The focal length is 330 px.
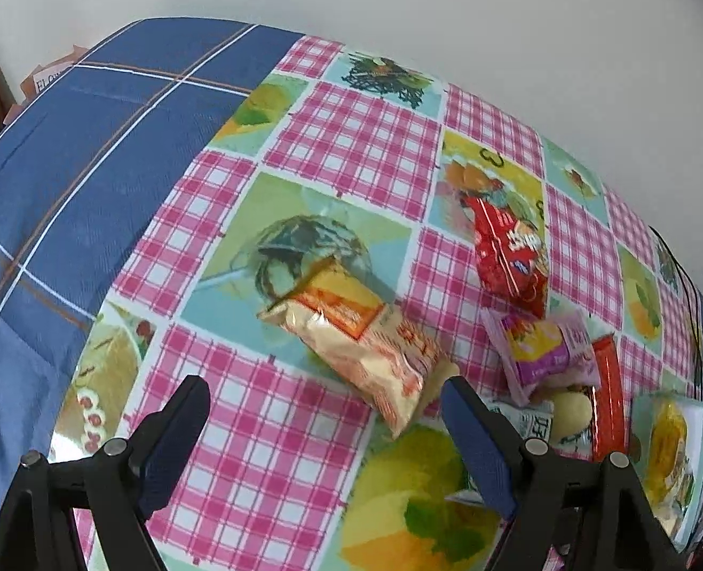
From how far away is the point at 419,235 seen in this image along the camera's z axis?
0.223 m

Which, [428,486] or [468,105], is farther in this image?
[468,105]

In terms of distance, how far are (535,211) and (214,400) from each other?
296 millimetres

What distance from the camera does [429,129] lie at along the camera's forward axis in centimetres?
26.9

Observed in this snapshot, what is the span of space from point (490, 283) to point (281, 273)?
0.129 metres

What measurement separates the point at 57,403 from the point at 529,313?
31.3 cm

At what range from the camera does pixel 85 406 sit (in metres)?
0.132

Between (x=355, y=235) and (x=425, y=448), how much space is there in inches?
5.48

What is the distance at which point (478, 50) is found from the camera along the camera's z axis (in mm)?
270

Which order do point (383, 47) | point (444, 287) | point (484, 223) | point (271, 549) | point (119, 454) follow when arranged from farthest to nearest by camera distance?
point (383, 47) > point (444, 287) > point (484, 223) > point (271, 549) > point (119, 454)

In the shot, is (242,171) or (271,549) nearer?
(271,549)

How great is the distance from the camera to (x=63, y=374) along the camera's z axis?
0.133 meters

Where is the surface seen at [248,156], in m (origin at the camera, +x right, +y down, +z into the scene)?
(-0.073, -0.094, 0.217)

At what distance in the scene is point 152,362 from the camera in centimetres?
15.3

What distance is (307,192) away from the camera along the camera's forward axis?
0.215m

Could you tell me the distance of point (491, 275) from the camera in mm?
192

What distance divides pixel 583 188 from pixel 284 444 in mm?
400

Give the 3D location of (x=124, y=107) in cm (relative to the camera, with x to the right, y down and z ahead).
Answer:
(-20.3, -16.6, 21.4)

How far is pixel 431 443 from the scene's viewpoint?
174 mm

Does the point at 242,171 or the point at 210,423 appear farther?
the point at 242,171

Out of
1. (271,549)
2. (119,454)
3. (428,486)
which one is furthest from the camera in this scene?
(428,486)

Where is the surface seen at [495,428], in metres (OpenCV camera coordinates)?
(0.042, 0.040, 0.081)

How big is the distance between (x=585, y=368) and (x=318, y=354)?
18.4 centimetres
